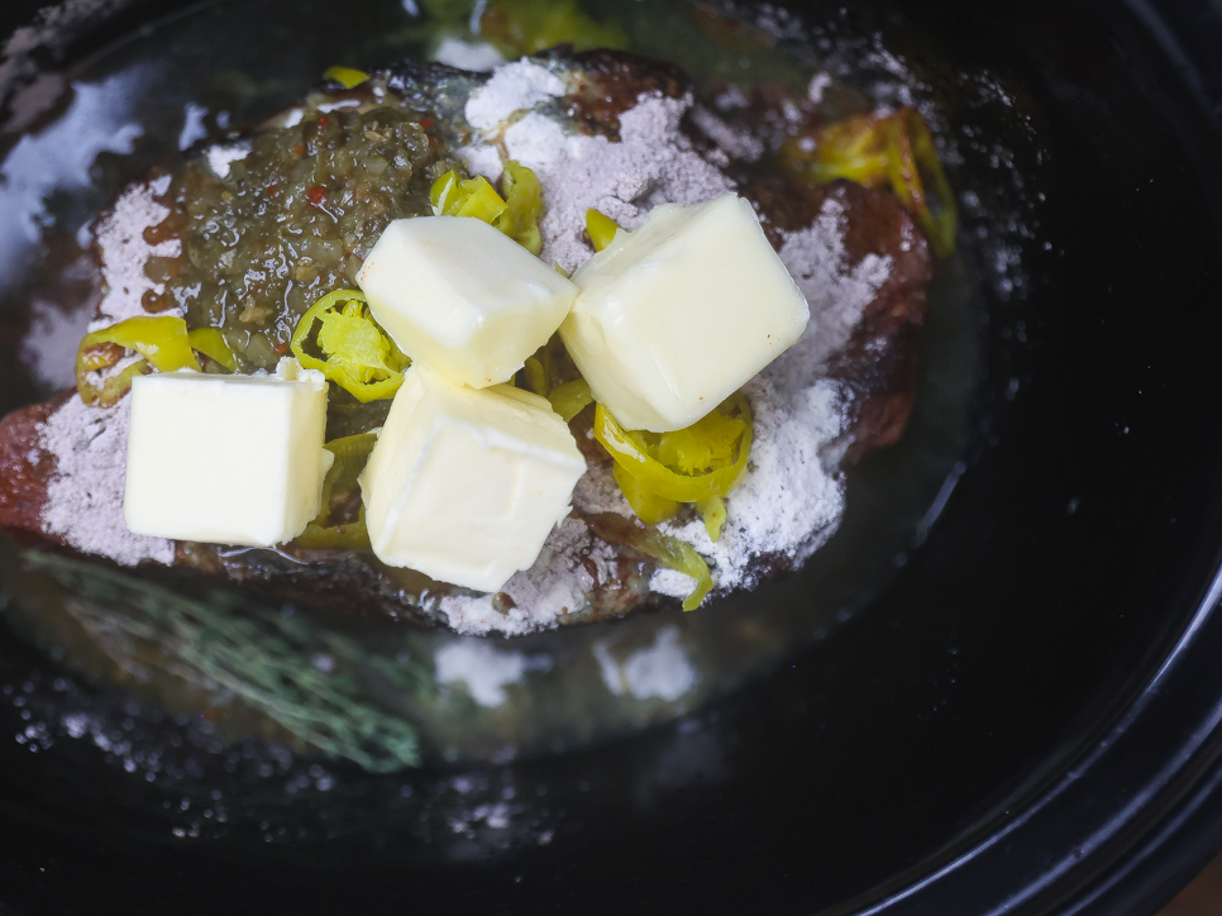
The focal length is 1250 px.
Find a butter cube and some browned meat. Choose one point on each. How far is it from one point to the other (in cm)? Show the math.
Butter cube: at (682, 314), depth ≈ 19.7 cm
Browned meat: at (621, 583), depth ≈ 23.9 cm
Gap across the image ≈ 4.9 cm
Depth gap = 23.9 − 19.7 = 4.2 cm
Total distance = √(gap across the image² + depth gap²) = √(4.9² + 4.2²) = 6.5 cm
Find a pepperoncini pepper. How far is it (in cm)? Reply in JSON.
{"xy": [882, 165], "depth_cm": 26.1}
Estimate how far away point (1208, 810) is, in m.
0.194
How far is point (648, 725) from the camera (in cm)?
26.9
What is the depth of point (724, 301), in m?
0.198
